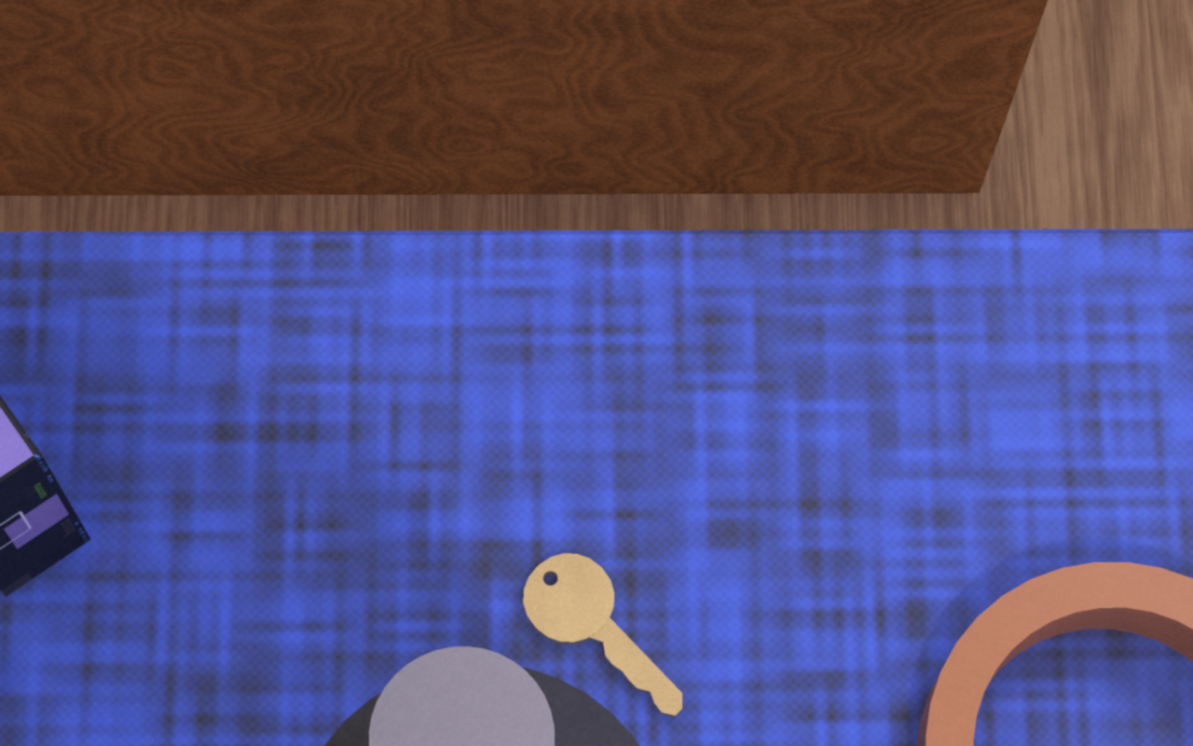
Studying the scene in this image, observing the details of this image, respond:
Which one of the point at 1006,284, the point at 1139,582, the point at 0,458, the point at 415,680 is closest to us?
the point at 415,680

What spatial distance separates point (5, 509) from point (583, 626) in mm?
155

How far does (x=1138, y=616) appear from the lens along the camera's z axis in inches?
30.82

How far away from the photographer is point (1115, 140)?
5.868 ft

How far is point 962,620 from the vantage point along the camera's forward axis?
2.623 ft

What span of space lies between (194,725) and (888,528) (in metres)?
0.192

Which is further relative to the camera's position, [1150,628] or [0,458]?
[1150,628]

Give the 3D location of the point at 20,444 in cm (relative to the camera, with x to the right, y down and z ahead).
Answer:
(-14.0, 1.7, 72.8)

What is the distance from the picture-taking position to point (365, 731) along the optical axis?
58.1cm

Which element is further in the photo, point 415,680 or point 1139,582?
point 1139,582

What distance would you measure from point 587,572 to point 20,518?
0.150m

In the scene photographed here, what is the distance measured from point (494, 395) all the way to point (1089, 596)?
169mm

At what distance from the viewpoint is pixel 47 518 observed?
0.768 metres

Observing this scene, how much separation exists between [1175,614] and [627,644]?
14.3cm

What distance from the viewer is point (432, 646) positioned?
796 millimetres

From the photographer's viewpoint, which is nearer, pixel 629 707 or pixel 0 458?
pixel 0 458

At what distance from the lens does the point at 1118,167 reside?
70.20 inches

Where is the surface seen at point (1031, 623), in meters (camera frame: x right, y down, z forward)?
(0.112, 0.065, 0.775)

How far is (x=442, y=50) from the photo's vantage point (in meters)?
1.578

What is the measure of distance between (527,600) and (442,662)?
309 millimetres

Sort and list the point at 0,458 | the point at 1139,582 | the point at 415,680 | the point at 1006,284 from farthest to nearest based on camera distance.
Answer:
the point at 1006,284, the point at 1139,582, the point at 0,458, the point at 415,680

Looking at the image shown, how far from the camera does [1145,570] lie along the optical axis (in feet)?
2.557

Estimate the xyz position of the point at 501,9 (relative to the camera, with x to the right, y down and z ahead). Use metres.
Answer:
(-0.048, -0.185, 1.531)
